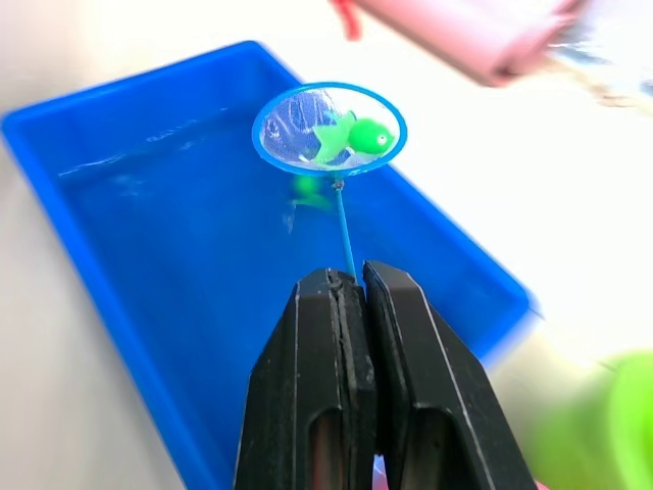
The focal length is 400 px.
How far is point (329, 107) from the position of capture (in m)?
0.21

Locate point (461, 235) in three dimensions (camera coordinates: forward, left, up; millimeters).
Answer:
(227, -77, 4)

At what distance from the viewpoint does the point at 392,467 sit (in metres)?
0.06

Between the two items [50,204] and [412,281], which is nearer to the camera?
[412,281]

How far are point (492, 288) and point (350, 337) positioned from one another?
6.93 inches

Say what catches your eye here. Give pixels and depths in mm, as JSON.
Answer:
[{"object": "green toy fish", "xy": [351, 134], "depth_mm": 202}]

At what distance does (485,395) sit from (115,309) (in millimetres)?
172

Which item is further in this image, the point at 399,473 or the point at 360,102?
the point at 360,102

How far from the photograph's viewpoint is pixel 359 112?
8.11 inches

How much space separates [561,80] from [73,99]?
53.9 centimetres

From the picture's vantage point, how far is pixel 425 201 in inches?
9.31

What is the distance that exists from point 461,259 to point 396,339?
6.97 inches

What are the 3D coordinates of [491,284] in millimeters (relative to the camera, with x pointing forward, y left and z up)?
(218, -90, -23)

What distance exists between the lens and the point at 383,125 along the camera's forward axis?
0.20 metres

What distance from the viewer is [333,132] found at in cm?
20.2

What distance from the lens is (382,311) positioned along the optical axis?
70mm

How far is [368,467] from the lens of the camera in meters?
0.06
